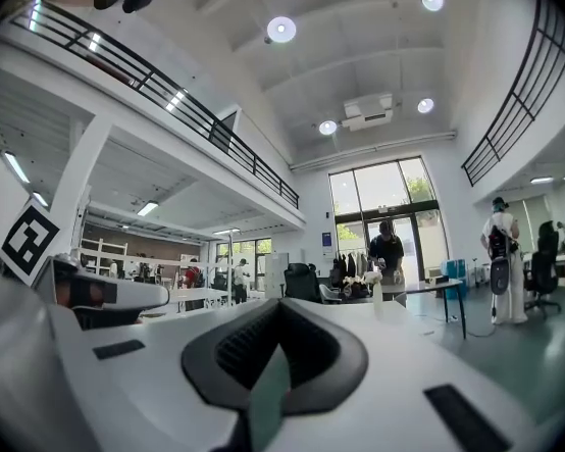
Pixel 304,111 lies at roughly 4.27 m from the camera.
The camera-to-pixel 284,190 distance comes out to 4.83 m.
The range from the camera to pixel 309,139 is 5.40 m.
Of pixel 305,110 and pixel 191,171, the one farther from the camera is pixel 305,110.
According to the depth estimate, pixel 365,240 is 4.48 m from the camera.
